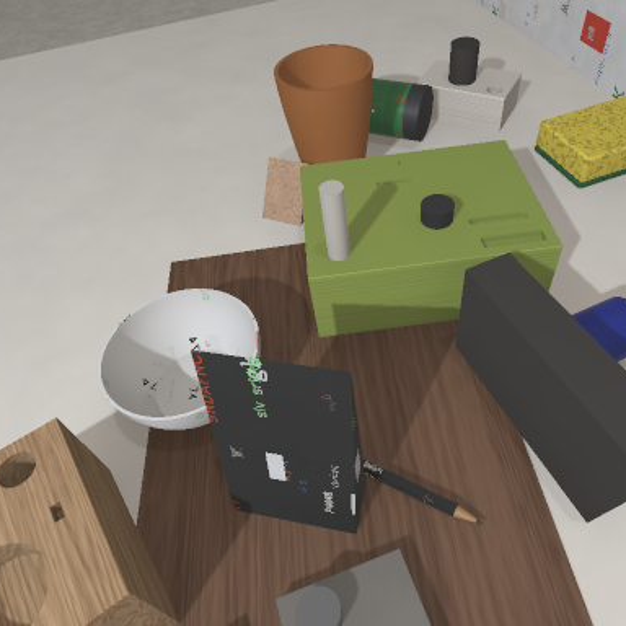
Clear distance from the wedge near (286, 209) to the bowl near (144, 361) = 13.4cm
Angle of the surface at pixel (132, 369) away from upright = 28 deg
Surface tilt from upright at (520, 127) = 90 deg
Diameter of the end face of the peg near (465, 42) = 2.9cm
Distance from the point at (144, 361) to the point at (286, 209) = 19.0cm
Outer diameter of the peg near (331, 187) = 1.5cm
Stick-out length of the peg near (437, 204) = 1.3cm
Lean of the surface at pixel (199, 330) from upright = 32 deg
